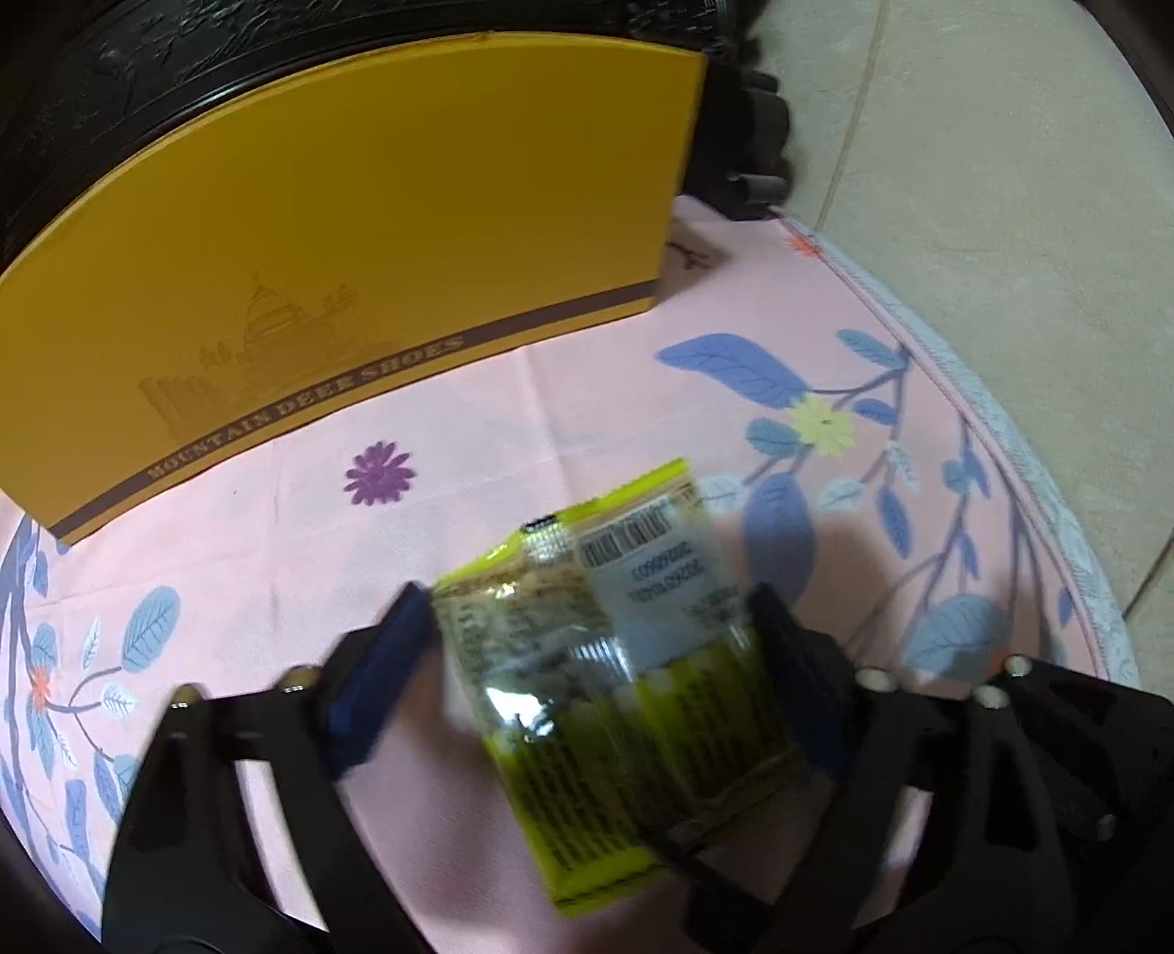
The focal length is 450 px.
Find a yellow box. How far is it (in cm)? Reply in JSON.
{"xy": [381, 220], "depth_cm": 10.5}
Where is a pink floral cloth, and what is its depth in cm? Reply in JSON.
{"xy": [858, 485], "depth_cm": 15.1}
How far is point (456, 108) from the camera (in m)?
0.088
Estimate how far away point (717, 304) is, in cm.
20.8
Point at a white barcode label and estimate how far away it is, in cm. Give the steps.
Position in the image: (646, 525)
Endpoints: (580, 559), (670, 513)
Span in pixels = √((670 − 580)² + (559 − 513)²) = 101 px
Physical span ≈ 2.4 cm
Depth = focal length × physical span ÷ span in pixels = 450 × 2.4 ÷ 101 = 10.7 cm
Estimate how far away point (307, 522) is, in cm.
12.8
